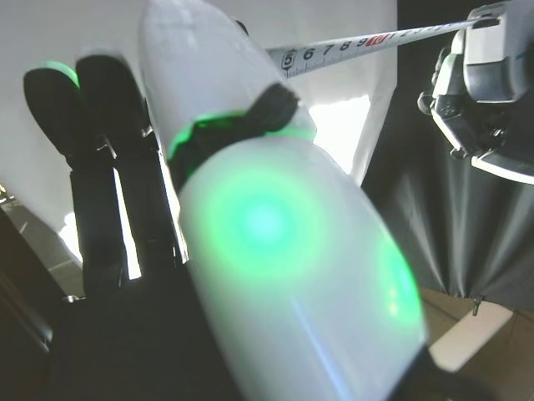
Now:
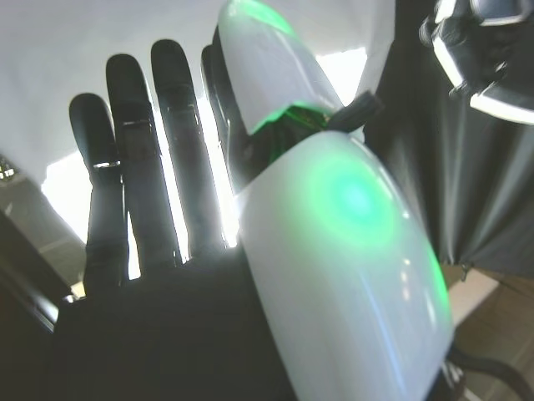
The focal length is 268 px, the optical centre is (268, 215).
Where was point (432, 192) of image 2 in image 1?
[439, 227]
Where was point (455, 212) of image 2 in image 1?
[464, 246]
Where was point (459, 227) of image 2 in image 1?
[468, 261]
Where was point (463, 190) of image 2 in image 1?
[470, 224]
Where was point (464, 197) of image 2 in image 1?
[471, 232]
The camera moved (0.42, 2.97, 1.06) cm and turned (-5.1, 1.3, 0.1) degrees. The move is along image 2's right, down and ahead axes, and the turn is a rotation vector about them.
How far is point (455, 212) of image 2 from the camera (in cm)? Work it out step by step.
Same point in image 1: (464, 246)
Lens distortion: too large to triangulate
Estimated depth ≈ 70.9 cm
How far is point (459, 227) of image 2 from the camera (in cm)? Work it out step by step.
Same point in image 1: (468, 261)
Lens distortion: too large to triangulate
Estimated depth ≈ 72.4 cm
